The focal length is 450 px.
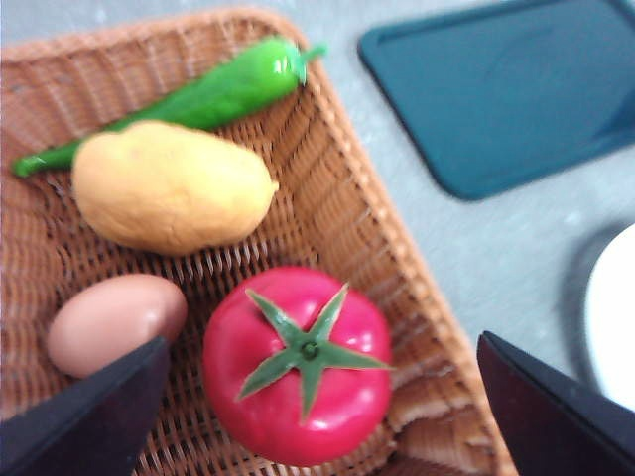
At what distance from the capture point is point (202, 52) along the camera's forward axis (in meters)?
0.270

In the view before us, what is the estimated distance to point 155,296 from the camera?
206 mm

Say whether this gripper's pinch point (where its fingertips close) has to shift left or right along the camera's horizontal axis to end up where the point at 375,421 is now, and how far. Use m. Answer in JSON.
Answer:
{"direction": "right", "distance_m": 0.019}

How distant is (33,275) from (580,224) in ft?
1.074

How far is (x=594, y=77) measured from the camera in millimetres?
365

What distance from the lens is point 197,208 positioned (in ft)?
0.694

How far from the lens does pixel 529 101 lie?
1.134ft

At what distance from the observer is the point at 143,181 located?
20.7 centimetres

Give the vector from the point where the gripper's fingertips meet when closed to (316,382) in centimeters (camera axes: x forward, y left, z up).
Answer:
(4.2, 0.4, -2.3)

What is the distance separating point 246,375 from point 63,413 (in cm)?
8.8

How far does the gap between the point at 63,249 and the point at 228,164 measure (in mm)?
106

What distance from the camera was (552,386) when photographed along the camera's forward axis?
91mm

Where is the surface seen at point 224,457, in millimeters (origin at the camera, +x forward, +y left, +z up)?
(216, 48, -105)

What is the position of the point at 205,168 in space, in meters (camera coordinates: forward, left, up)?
(0.214, 0.057, 0.034)

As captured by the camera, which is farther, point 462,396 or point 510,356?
point 462,396

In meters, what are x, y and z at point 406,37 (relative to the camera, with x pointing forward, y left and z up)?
(0.360, -0.065, 0.160)

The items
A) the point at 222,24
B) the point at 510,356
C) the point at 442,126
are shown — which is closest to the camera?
the point at 510,356

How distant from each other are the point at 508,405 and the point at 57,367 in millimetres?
194

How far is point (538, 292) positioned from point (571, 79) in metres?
0.189

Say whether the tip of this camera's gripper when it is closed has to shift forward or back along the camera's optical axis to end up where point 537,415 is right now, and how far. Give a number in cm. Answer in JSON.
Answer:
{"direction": "back", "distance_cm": 3.0}

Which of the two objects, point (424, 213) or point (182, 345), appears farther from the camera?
point (424, 213)

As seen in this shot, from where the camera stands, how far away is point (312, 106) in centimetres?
25.1

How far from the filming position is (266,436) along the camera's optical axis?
0.166m

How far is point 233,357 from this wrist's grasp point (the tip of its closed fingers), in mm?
62

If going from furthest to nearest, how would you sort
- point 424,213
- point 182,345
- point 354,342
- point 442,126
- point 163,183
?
1. point 442,126
2. point 424,213
3. point 182,345
4. point 163,183
5. point 354,342

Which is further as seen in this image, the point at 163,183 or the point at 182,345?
the point at 182,345
